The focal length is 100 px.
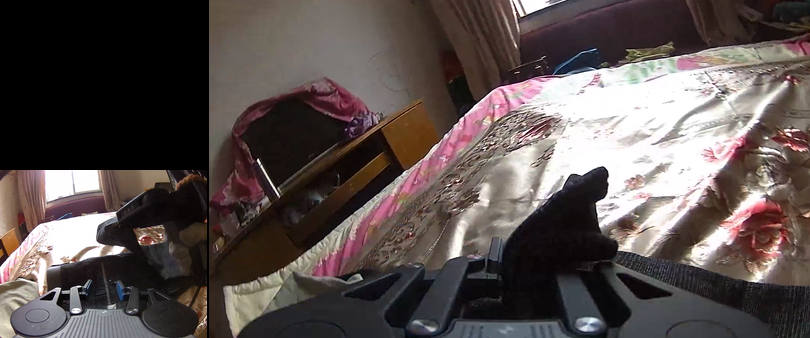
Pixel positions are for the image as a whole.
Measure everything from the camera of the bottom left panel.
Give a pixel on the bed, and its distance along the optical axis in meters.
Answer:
[72,234], 0.550 meters

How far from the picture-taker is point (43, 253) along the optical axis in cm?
38.3

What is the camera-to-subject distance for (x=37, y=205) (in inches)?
58.54

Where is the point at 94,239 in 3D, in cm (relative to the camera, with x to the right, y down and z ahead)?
(-4.8, -9.4, 45.4)

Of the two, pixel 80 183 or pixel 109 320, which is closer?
pixel 109 320

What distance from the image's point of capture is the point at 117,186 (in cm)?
177.2

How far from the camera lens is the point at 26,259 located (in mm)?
364

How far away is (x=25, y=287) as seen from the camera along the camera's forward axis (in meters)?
0.18

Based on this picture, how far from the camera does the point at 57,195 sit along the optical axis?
5.973 ft

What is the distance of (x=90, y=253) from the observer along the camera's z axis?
1.140ft

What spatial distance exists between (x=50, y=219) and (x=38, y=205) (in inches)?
20.43

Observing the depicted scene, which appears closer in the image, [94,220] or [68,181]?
[94,220]

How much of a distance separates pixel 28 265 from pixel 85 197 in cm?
214.5

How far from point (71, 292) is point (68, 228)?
0.70 m

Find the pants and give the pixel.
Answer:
(129, 268)

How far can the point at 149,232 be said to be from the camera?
492 mm

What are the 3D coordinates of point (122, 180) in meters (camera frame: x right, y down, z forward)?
(0.433, -1.854, 1.663)

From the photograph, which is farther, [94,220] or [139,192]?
[139,192]
